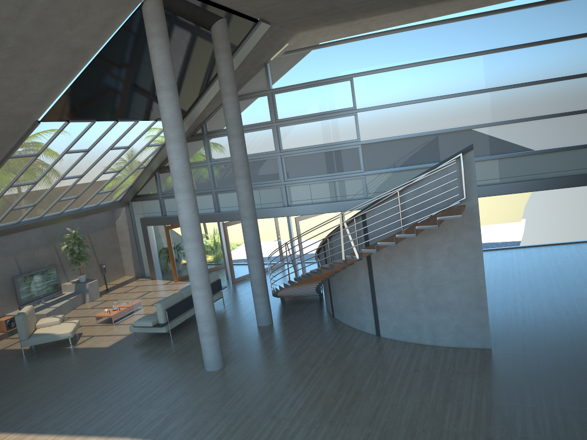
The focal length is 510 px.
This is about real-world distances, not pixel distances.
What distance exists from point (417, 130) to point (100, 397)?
10.1 m

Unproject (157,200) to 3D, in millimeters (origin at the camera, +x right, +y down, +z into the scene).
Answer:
(-4768, -696, 17878)

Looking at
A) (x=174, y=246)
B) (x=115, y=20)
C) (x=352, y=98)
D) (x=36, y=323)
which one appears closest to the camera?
(x=115, y=20)

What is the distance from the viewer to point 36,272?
15591 mm

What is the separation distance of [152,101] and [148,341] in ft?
19.1

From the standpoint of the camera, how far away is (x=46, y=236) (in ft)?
54.1

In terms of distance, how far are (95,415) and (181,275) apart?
9125 millimetres

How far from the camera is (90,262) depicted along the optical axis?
18.1 meters

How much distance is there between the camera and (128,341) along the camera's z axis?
12.1m

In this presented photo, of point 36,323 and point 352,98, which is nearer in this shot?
point 36,323

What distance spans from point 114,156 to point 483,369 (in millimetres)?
10821

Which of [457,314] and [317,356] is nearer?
[457,314]

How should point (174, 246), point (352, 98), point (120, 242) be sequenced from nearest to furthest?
point (352, 98) < point (174, 246) < point (120, 242)

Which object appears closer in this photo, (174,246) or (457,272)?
(457,272)

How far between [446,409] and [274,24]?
32.4ft

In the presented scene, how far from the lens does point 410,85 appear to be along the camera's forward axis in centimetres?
1377

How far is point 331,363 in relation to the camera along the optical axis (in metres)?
9.37

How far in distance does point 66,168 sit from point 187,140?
14.9ft

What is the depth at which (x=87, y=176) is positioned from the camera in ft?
46.8

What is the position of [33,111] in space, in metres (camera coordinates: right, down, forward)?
(-5.04, -2.11, 9.85)

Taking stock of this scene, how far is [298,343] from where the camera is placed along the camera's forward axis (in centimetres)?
1054

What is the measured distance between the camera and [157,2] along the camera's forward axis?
8870 millimetres

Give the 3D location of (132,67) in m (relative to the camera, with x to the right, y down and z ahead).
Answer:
(-3.33, -3.15, 10.49)
